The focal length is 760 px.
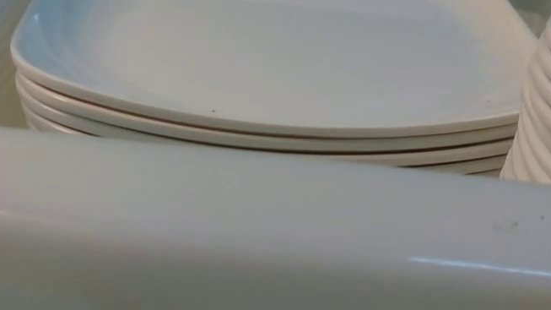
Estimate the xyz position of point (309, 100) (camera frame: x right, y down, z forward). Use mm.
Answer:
(14, -22, 313)

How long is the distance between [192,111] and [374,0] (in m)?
0.167

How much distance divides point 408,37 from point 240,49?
84mm

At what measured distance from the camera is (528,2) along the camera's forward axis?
58.2 cm

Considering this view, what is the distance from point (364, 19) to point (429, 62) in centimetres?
5.1

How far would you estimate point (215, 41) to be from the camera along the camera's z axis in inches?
13.83

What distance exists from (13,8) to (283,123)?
0.172 m

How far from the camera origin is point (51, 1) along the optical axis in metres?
0.346

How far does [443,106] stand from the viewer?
12.35 inches

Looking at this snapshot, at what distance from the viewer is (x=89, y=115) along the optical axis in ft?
0.911

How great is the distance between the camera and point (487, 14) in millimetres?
386

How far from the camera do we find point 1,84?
1.172ft

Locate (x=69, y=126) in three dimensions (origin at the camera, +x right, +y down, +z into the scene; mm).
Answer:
(-77, -11, 283)

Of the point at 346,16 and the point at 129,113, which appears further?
the point at 346,16

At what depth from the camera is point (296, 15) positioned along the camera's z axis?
38.2 centimetres

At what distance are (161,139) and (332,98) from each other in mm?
77

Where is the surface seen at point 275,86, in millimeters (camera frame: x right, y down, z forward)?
(0, -29, 321)

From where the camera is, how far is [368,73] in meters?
0.337

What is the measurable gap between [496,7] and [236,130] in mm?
179

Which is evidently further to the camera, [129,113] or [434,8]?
[434,8]
